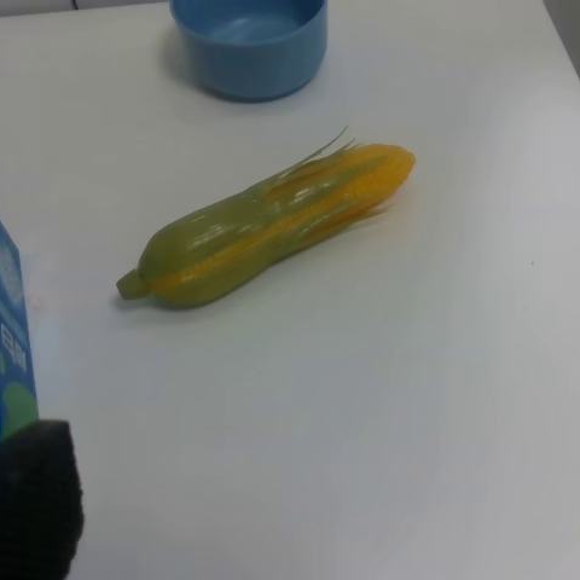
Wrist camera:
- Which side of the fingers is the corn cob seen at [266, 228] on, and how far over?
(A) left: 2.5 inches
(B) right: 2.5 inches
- A
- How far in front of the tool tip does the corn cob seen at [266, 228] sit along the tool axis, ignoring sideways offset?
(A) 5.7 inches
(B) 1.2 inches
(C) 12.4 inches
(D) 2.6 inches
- C
